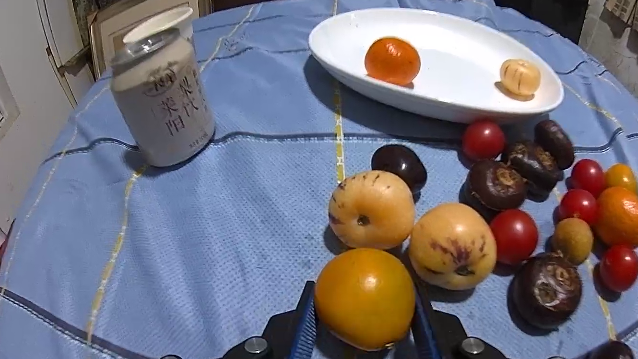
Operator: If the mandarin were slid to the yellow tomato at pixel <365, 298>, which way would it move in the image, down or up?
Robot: down
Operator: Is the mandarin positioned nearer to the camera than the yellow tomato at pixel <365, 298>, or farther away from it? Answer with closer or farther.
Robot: farther
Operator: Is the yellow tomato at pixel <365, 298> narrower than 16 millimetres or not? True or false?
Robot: false
